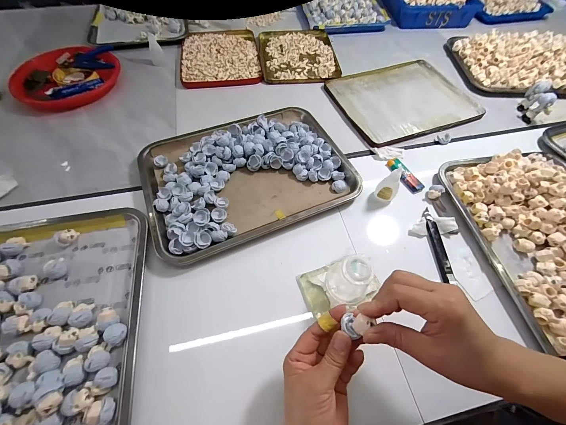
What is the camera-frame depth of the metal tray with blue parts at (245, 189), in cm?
44.5
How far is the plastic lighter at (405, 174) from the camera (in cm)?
46.7
